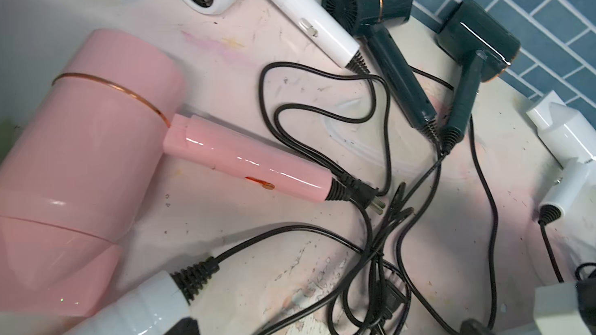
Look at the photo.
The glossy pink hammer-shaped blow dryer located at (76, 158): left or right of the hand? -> left
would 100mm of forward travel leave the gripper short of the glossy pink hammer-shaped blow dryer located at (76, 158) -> no
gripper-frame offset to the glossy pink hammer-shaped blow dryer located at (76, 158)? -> 139mm left / 24mm up / 73mm forward
